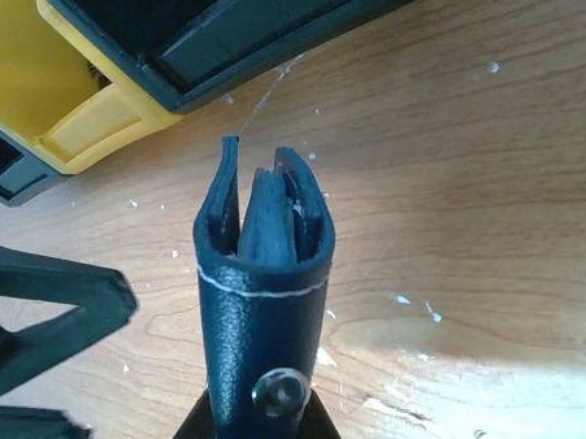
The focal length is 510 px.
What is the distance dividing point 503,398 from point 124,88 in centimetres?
18.0

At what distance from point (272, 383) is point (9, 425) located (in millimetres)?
68

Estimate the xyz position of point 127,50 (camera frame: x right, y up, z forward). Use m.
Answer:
(-0.062, 0.064, 0.189)

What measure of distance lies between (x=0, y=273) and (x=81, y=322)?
26 mm

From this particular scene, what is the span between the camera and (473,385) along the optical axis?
0.165 m

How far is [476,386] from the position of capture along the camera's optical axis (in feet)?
0.540

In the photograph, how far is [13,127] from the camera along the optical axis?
269 mm

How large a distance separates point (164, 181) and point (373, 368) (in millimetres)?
155

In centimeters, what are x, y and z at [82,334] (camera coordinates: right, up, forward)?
(-6.1, -3.3, 14.2)

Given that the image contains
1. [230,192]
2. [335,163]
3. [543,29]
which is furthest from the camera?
[335,163]

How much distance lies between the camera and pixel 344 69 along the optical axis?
18.9 centimetres

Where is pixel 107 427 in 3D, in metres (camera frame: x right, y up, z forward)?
(-0.139, -0.157, 0.366)

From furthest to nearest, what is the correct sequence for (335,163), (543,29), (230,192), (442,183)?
1. (335,163)
2. (442,183)
3. (543,29)
4. (230,192)

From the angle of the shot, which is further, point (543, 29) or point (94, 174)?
point (94, 174)

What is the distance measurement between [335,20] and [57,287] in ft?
0.358

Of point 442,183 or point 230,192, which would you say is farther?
point 442,183

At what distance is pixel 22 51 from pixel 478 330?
0.887ft

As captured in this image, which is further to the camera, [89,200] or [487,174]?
[89,200]

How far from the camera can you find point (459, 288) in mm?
166

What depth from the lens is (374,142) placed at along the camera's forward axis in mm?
183

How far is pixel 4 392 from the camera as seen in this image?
15.5cm

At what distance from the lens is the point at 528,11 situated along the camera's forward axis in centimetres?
14.5

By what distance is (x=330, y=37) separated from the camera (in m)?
0.160
